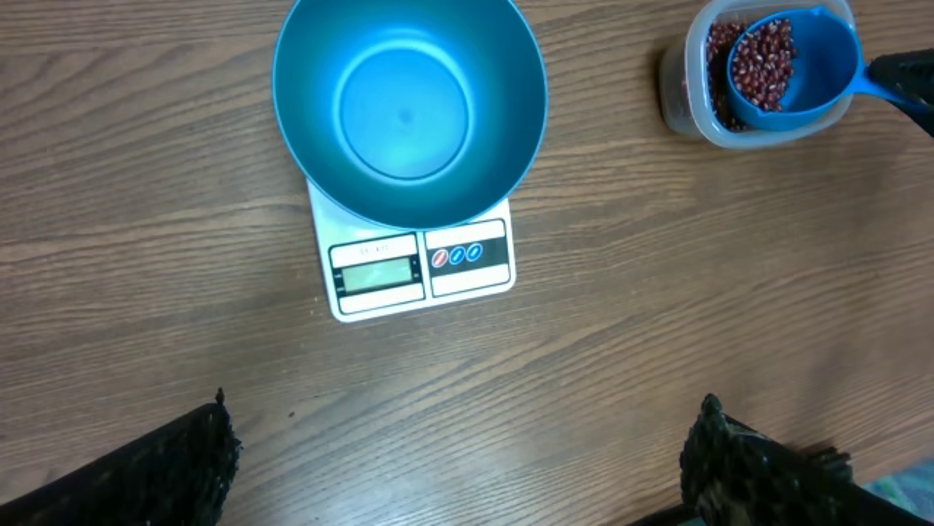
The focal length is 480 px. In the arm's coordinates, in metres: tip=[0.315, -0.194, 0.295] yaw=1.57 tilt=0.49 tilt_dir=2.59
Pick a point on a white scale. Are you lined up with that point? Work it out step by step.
White scale: at (397, 271)
Spot straight below the gripper: (369, 290)
Error right in the picture ~ 0.021 m
Error up in the picture ~ 0.015 m
Picture right, in the arm's axes = (cos(yaw), sin(yaw)) = (cos(1.57), sin(1.57)) = (0.001, 1.000)
Picture up, in the arm's axes = (-sin(yaw), cos(yaw)) = (-1.000, 0.001)
Move = error right * picture right + error up * picture up = 0.021 * (0.001, 1.000) + 0.015 * (-1.000, 0.001) = (-0.015, 0.021) m
Goal = tip + move = (0.315, -0.194) + (-0.015, 0.021) = (0.300, -0.173) m
Length of the move = sqrt((-0.015)**2 + 0.021**2) = 0.026 m
Lined up (within 0.02 m)? 0.026 >= 0.02, so no
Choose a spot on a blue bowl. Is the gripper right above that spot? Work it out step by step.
Blue bowl: at (410, 79)
Spot straight below the gripper: (369, 290)
Error right in the picture ~ 0.028 m
Error up in the picture ~ 0.156 m
Picture right, in the arm's axes = (cos(yaw), sin(yaw)) = (cos(1.57), sin(1.57)) = (0.001, 1.000)
Picture up, in the arm's axes = (-sin(yaw), cos(yaw)) = (-1.000, 0.001)
Move = error right * picture right + error up * picture up = 0.028 * (0.001, 1.000) + 0.156 * (-1.000, 0.001) = (-0.156, 0.028) m
Goal = tip + move = (0.315, -0.194) + (-0.156, 0.028) = (0.159, -0.166) m
Length of the move = sqrt((-0.156)**2 + 0.028**2) = 0.158 m
Lined up (within 0.02 m)? 0.158 >= 0.02, so no
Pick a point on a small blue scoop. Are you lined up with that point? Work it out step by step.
Small blue scoop: at (832, 73)
Spot straight below the gripper: (369, 290)
Error right in the picture ~ 0.349 m
Error up in the picture ~ 0.171 m
Picture right, in the arm's axes = (cos(yaw), sin(yaw)) = (cos(1.57), sin(1.57)) = (0.001, 1.000)
Picture up, in the arm's axes = (-sin(yaw), cos(yaw)) = (-1.000, 0.001)
Move = error right * picture right + error up * picture up = 0.349 * (0.001, 1.000) + 0.171 * (-1.000, 0.001) = (-0.171, 0.349) m
Goal = tip + move = (0.315, -0.194) + (-0.171, 0.349) = (0.144, 0.155) m
Length of the move = sqrt((-0.171)**2 + 0.349**2) = 0.389 m
Lined up (within 0.02 m)? 0.389 >= 0.02, so no
